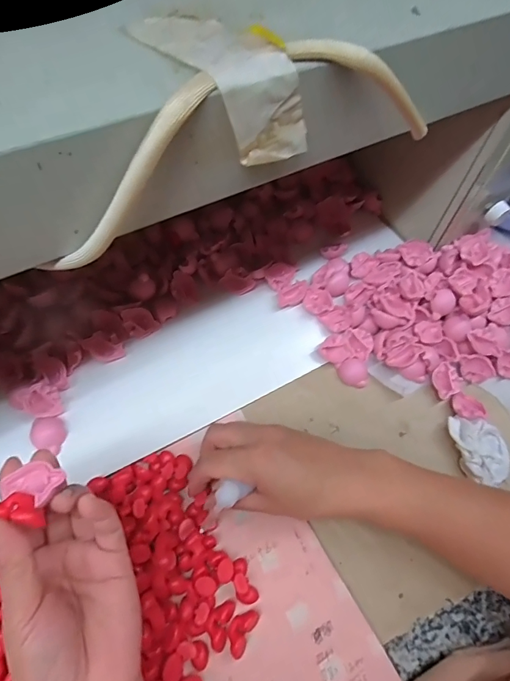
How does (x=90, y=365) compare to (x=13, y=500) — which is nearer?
(x=13, y=500)

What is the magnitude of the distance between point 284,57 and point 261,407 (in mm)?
288

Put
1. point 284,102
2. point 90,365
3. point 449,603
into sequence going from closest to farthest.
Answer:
point 284,102, point 449,603, point 90,365

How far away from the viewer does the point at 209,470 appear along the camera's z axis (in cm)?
31.0

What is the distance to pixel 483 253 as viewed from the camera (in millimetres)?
432

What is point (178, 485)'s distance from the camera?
35.0 cm

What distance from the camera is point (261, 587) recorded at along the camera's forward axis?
32.2cm

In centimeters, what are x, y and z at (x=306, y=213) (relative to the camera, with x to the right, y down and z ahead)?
(6.2, -15.4, 48.6)

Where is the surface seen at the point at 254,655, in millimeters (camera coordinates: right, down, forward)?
(0, 233, 301)

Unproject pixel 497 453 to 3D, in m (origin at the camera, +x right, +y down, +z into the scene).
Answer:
(0.224, 0.105, 0.371)

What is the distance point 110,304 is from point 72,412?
4.30 inches

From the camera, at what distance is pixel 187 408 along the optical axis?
16.20 inches

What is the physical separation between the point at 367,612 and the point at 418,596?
0.146 ft

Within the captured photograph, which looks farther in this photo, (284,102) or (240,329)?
(240,329)

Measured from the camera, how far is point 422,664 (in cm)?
30.1

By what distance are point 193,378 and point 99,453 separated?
112 mm

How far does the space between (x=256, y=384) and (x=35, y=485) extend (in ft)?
0.764

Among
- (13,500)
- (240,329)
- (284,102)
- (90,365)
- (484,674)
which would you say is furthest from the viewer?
(240,329)

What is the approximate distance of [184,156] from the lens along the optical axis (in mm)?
195

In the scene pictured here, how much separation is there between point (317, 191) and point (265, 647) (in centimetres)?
45.8

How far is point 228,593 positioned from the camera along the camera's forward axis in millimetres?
318

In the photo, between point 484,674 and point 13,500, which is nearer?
point 13,500

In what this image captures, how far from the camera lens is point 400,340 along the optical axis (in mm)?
402
